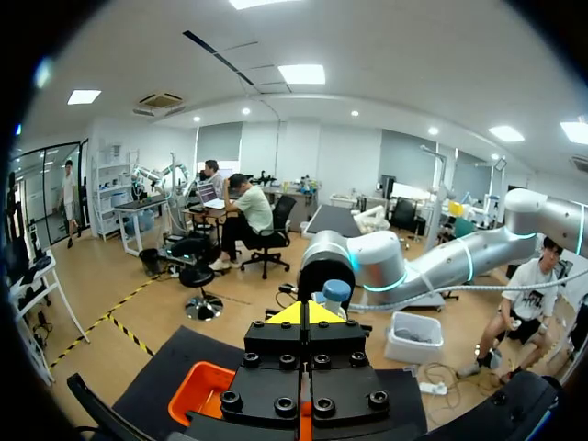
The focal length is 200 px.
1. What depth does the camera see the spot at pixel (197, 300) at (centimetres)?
Close to 150.3 centimetres.
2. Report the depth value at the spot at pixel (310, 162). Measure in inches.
179.5 inches from the camera.
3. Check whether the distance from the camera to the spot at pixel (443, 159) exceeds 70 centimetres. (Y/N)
Y
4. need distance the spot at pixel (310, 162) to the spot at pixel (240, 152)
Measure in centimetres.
~198.5 centimetres
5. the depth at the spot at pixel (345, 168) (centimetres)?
About 466.5 centimetres.
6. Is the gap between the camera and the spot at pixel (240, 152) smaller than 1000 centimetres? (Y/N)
Y
